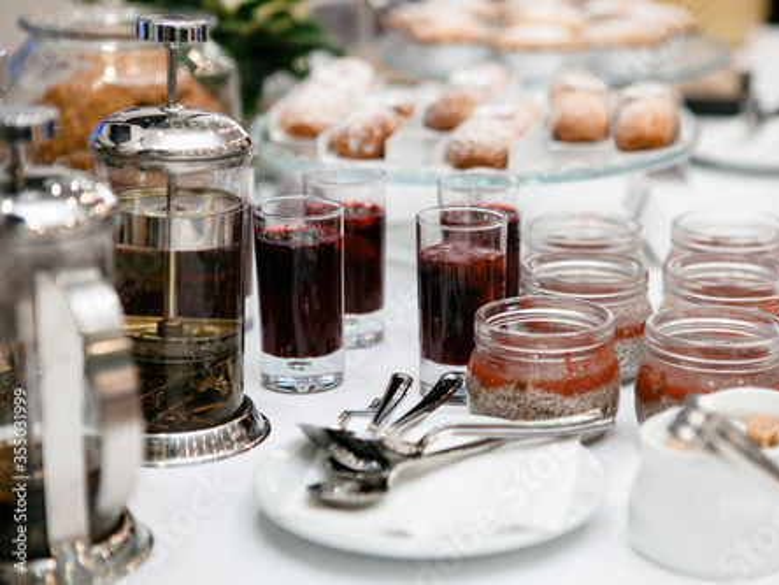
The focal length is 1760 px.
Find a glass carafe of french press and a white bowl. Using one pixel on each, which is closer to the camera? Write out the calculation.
Glass carafe of french press: pixel (185, 262), depth: about 84.2 cm
White bowl: pixel (728, 498), depth: about 74.8 cm
Comparison: 74.8 < 84.2
Answer: white bowl
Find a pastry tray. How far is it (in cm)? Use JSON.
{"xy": [428, 150], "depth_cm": 124.2}
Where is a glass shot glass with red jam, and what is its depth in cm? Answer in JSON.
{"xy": [300, 292], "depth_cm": 92.8}
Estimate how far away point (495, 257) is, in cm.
94.1
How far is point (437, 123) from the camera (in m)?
1.275
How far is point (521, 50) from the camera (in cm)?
166.0
